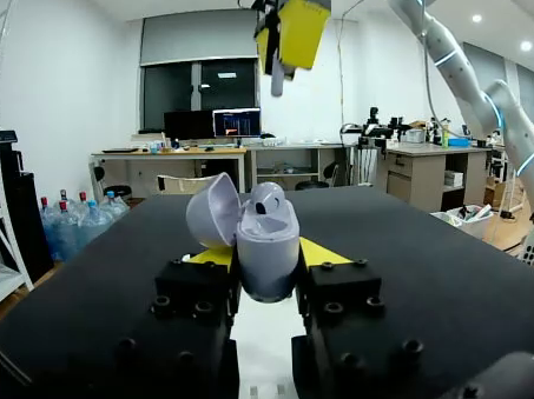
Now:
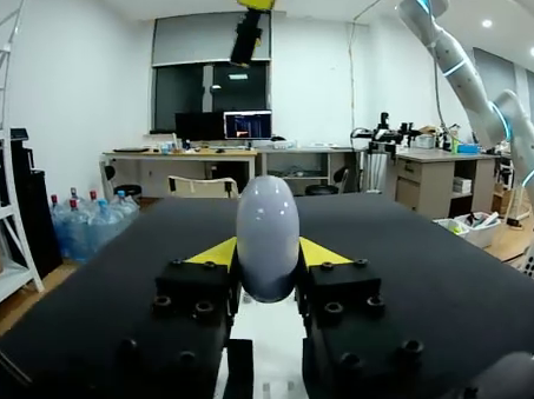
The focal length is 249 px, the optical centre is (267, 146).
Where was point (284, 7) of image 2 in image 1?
hidden
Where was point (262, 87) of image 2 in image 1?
[250, 85]
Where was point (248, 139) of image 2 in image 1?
[237, 137]
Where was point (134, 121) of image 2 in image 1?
[123, 122]
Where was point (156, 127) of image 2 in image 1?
[144, 127]
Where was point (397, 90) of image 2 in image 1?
[387, 85]
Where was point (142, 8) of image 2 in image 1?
[129, 8]
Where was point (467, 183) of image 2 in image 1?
[458, 176]
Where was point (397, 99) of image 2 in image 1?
[387, 94]
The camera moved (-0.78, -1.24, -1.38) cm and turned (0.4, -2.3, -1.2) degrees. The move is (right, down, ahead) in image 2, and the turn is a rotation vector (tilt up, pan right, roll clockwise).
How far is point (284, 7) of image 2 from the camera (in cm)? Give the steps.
In image 1: hidden, so can't triangulate
Estimated depth ≈ 274.5 cm
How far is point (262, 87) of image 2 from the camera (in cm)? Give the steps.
In image 1: (250, 85)
Lens distortion: small
With the camera's turn undone = (250, 85) rotated by (-0.4, 2.3, 1.2) degrees = (261, 87)
Parallax in x = 261 − 262 = -1 px, too small to triangulate
Estimated depth ≈ 303.4 cm
